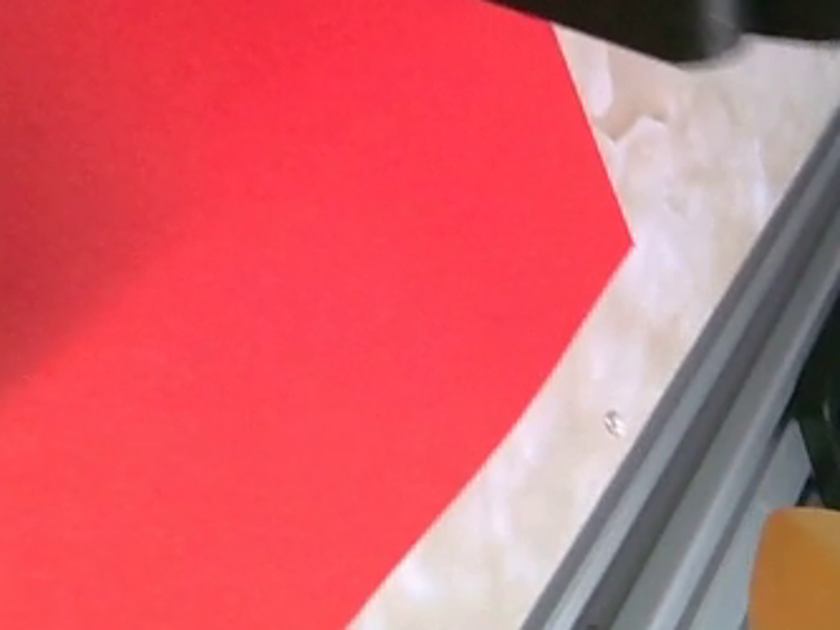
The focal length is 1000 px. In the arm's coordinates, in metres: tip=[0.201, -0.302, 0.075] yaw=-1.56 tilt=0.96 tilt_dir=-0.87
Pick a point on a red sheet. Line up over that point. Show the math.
Red sheet: at (31, 175)
Going straight down, the gripper lands at: (19, 465)
Offset right in the image: about 0.000 m
Offset up in the image: about 0.040 m
Image right, in the arm's axes = (cos(yaw), sin(yaw)) = (cos(-1.56), sin(-1.56)) = (0.011, -1.000)
Image up, in the arm's axes = (-sin(yaw), cos(yaw)) = (1.000, 0.011)
Move = offset right * image right + offset up * image up = 0.000 * (0.011, -1.000) + 0.040 * (1.000, 0.011) = (0.040, 0.000) m
Target = tip + move = (0.201, -0.302) + (0.040, 0.000) = (0.241, -0.302) m
Distance to move = sqrt(0.040^2 + 0.000^2) = 0.040 m
Lined up already (within 0.02 m)? 0.040 >= 0.02, so no
